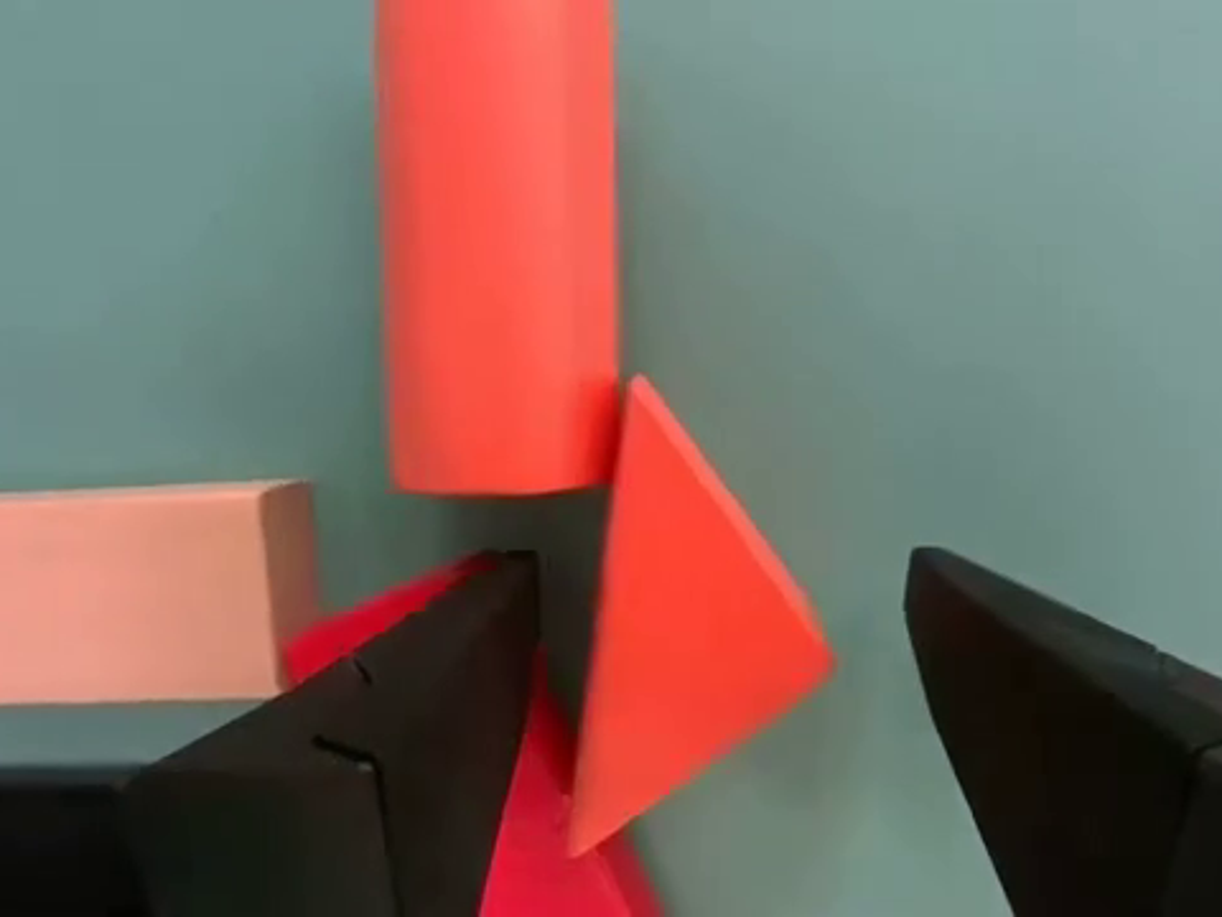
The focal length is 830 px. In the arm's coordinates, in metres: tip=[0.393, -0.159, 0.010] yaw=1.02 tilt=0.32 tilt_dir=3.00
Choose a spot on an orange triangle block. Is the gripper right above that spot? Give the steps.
Orange triangle block: at (683, 612)
Where the gripper would land: (745, 593)
Offset right in the picture ≈ -0.007 m
Offset up in the picture ≈ -0.001 m
Picture right, in the arm's axes = (cos(yaw), sin(yaw)) = (cos(1.02), sin(1.02)) = (0.523, 0.852)
Picture up, in the arm's axes = (-sin(yaw), cos(yaw)) = (-0.852, 0.523)
Move = offset right × picture right + offset up × picture up = -0.007 × (0.523, 0.852) + (-0.001) × (-0.852, 0.523) = (-0.003, -0.006) m
New position = tip + move = (0.393, -0.159) + (-0.003, -0.006) = (0.390, -0.165) m
Distance to move = √((-0.003)² + (-0.006)²) = 0.007 m
Lined up (within 0.02 m)? 0.007 < 0.02, so yes
